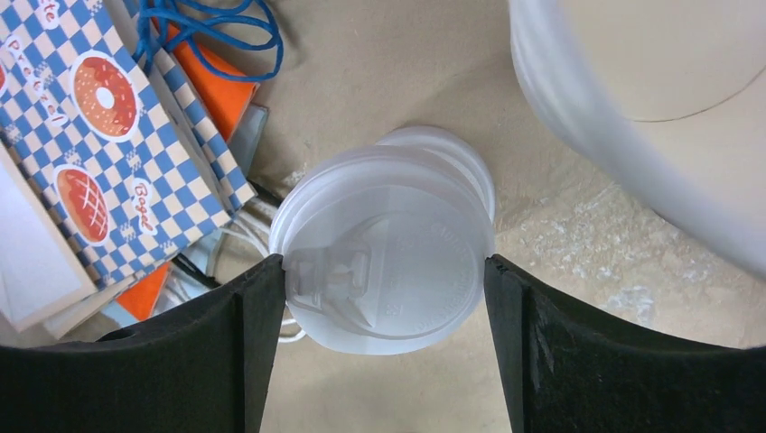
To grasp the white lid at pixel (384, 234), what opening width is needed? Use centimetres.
Just about 8.6 cm.
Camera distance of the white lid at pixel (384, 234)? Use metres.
The depth is 0.146 m.
